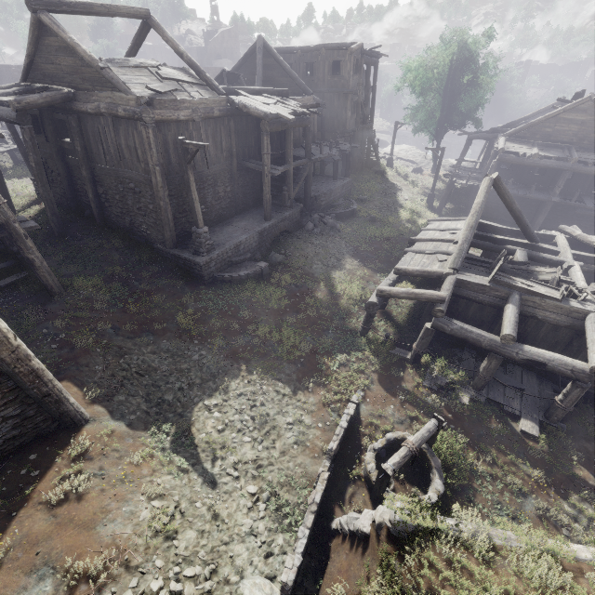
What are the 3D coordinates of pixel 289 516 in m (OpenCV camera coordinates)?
(-0.19, 5.36, 7.28)

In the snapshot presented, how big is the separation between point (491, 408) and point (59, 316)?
48.4ft

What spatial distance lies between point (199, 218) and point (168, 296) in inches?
142

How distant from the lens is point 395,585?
14.6 feet

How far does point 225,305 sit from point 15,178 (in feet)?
73.2

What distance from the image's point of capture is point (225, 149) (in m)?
15.7

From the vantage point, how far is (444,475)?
8.47 m

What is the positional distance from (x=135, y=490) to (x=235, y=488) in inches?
94.2

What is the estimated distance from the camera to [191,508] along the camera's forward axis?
6.68 m

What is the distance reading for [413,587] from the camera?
4.45 metres

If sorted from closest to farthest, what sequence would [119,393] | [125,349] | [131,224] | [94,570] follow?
[94,570], [119,393], [125,349], [131,224]

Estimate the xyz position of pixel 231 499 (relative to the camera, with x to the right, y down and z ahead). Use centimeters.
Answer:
(-162, 501, 737)

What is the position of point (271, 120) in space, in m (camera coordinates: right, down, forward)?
(-1.27, -8.83, 14.83)

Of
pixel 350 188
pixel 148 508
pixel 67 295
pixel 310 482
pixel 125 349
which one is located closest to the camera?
pixel 148 508

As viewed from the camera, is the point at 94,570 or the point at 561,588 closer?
the point at 561,588

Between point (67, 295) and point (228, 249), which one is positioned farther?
point (228, 249)

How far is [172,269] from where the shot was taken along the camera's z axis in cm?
1430

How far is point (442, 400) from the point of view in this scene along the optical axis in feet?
34.7

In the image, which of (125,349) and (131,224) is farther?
(131,224)

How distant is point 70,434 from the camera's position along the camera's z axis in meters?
6.89

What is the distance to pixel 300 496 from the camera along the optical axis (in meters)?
7.73

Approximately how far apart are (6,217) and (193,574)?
10521 mm

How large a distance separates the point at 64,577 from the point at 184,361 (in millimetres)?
6252
